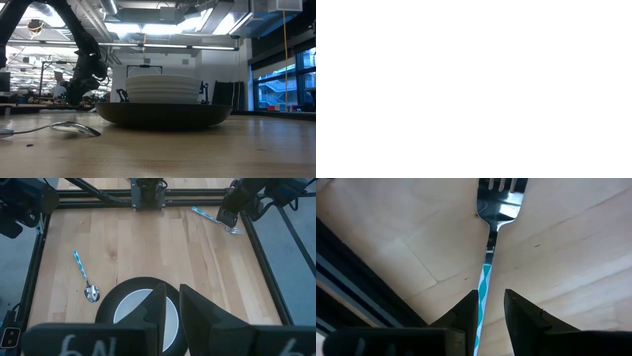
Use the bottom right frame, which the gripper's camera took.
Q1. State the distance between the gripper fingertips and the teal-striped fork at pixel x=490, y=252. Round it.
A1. 3cm

